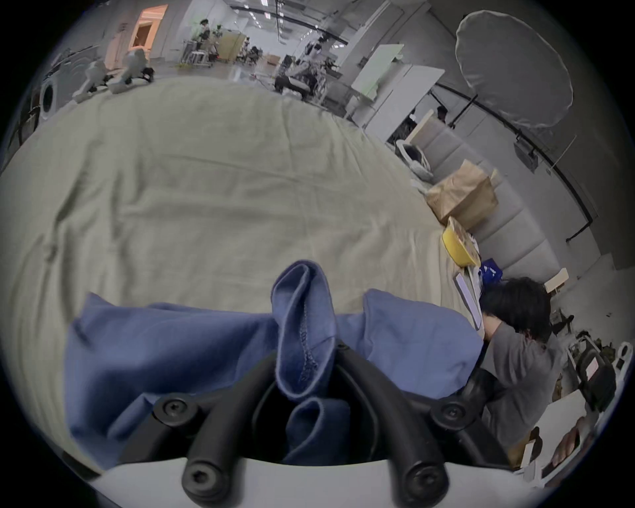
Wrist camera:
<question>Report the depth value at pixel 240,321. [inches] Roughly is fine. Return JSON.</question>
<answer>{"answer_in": 5}</answer>
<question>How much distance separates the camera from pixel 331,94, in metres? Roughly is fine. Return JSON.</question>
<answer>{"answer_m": 3.90}</answer>
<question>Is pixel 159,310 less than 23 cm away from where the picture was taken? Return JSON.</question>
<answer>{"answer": true}</answer>
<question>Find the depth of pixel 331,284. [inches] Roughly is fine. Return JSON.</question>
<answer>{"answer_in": 8}</answer>
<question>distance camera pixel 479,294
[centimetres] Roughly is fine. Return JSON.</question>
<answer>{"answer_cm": 45}</answer>
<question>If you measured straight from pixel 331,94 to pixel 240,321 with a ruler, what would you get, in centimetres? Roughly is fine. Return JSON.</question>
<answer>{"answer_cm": 584}</answer>
